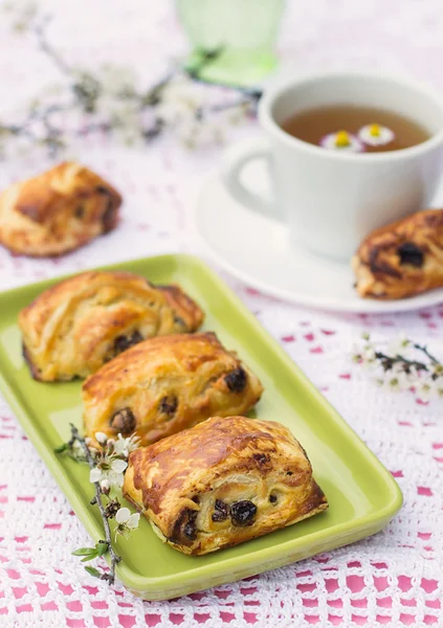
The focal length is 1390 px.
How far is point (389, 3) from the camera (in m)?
0.938
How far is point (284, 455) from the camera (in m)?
0.559
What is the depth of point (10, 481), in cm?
59.9
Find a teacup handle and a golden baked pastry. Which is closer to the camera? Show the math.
Teacup handle: at (235, 172), depth ≈ 71.1 cm
Golden baked pastry: at (223, 484), depth ≈ 55.1 cm
Compare the depths: 55.1 < 71.1
Answer: golden baked pastry
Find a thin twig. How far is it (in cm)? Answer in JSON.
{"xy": [98, 502], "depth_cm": 55.8}
